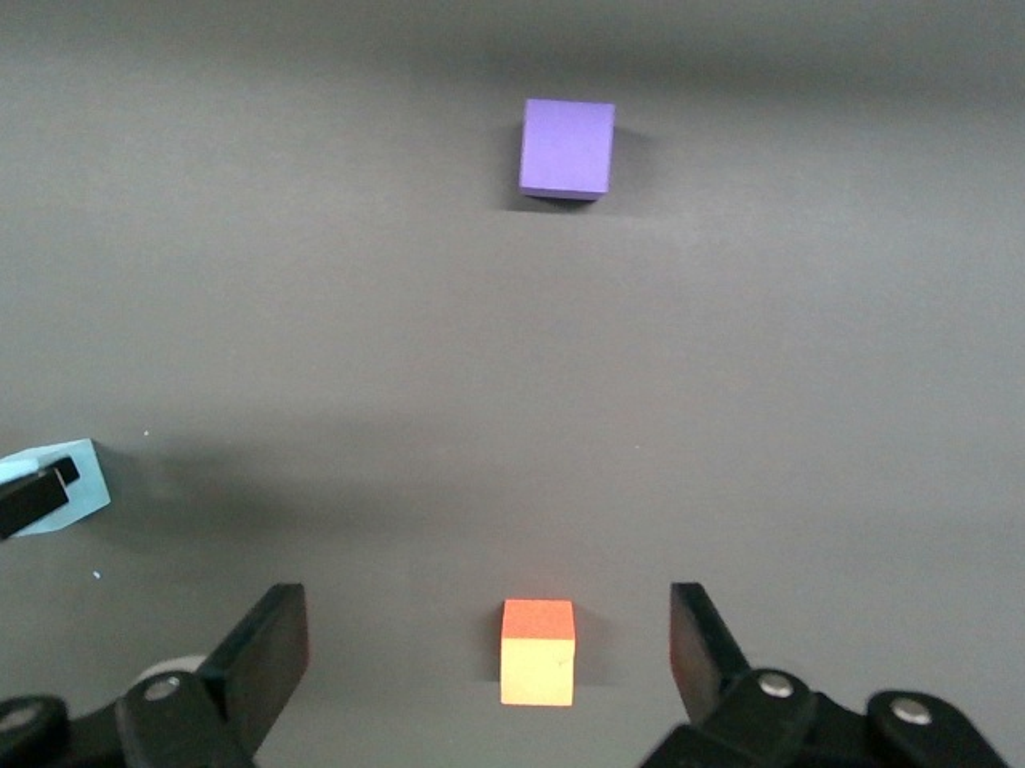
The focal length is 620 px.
<question>If the arm is centered on the blue block at [87, 495] and needs to be centered on the purple block at [567, 135], does it move right or left in the camera view?</question>
<answer>Right.</answer>
<question>For a grab at the centre of this view, which way should the robot correct to get the blue block at [87, 495], left or right?</question>
<answer>Left.</answer>
<question>Measuring distance in pixels from the image's bottom edge, which of the purple block at [567, 135] or the blue block at [87, 495] is farther?</question>
<answer>The purple block.</answer>
